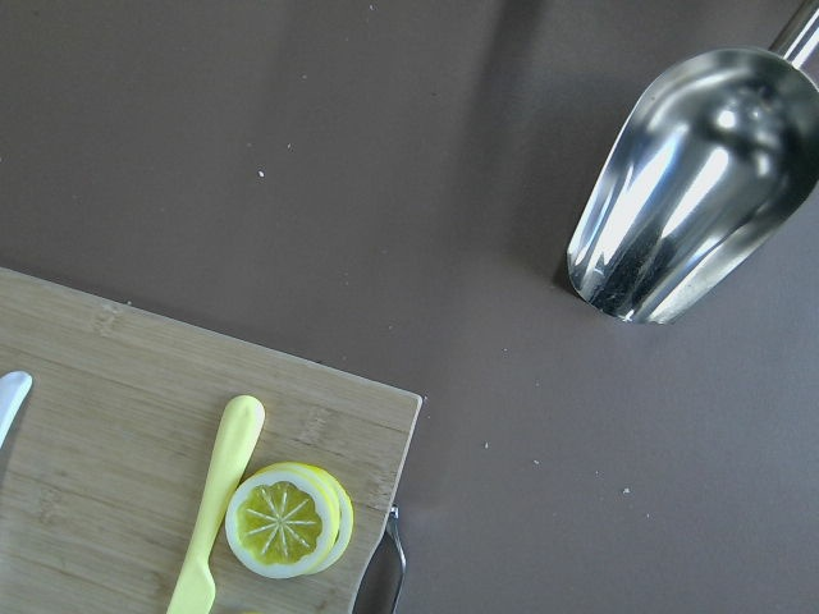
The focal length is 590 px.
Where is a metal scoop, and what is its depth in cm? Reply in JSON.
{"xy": [712, 163], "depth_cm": 30.8}
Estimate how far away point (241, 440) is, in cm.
32.0
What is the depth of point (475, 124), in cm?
34.4
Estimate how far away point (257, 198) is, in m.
0.351
